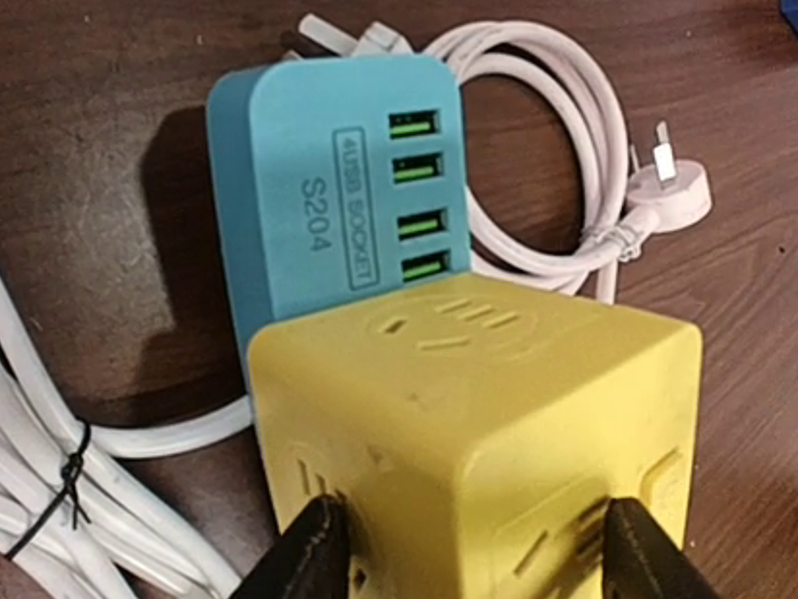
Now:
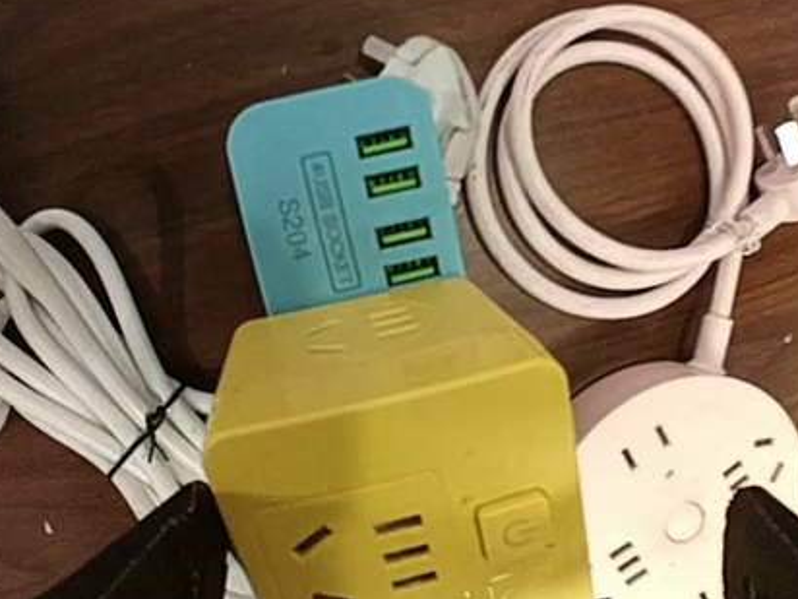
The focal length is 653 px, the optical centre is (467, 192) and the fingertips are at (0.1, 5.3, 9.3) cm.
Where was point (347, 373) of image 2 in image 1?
[521, 361]
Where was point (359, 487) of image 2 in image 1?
[579, 475]
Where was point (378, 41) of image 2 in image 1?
[320, 22]
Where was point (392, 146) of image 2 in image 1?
[416, 129]
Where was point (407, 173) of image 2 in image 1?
[426, 160]
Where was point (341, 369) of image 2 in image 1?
[507, 358]
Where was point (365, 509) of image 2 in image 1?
[578, 499]
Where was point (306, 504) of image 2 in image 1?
[538, 508]
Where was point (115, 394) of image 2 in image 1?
[18, 443]
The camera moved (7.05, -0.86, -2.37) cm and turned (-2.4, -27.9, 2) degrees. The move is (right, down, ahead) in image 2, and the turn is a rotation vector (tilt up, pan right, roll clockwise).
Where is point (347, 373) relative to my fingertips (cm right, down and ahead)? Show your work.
Same point in image 1: (521, 361)
Lens distortion: small
Without the rotation = (521, 361) rotated by (2.4, 27.9, -2) degrees = (889, 351)
Disparity in x = 889 − 347 = 542 px
Pixels from centre = 889 − 467 = 422 px
Depth = (focal length × move right − pixels from centre × move ahead) / disparity = (653 × 7.05 − 422 × (-2.37)) / 542 = (4603.65 − (-1000.14)) / 542 = 5603.79 / 542 = 10.3 cm
Right of the camera ≈ -2.0 cm
Down from the camera ≈ 3.0 cm
From the fingertips = (right, down, depth) − fingertips = (-2.0, 3.0, 10.3) − (0.1, 5.3, 9.3) = (-2.1, -2.3, 1.0) cm
Is that point where the fingertips would close? no
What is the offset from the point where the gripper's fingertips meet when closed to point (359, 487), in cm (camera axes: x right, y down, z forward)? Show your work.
Same point in image 1: (579, 475)
Lens distortion: large, but it mostly cancels out here
Without the rotation = (579, 475) rotated by (2.4, 27.9, -2) degrees = (977, 496)
Disparity in x = 977 − 359 = 618 px
Pixels from centre = 977 − 467 = 510 px
Depth = (focal length × move right − pixels from centre × move ahead) / disparity = (653 × 7.05 − 510 × (-2.37)) / 618 = (4603.65 − (-1208.7)) / 618 = 5812.35 / 618 = 9.4 cm
Right of the camera ≈ -1.7 cm
Down from the camera ≈ 4.6 cm
From the fingertips = (right, down, depth) − fingertips = (-1.7, 4.6, 9.4) − (0.1, 5.3, 9.3) = (-1.8, -0.7, 0.1) cm
Is that point where the fingertips would close? yes
